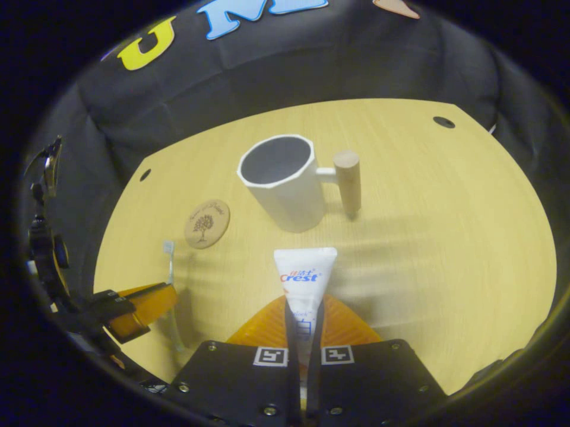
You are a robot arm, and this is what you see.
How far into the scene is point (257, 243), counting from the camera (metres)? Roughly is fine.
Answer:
0.25 m.
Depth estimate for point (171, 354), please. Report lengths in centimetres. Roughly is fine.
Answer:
18 cm.
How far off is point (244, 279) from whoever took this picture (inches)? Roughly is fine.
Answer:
9 in.
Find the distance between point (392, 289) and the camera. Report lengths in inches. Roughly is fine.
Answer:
7 in.
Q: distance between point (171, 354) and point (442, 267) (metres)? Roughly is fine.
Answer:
0.40 m.
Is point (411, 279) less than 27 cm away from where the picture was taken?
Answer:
Yep.
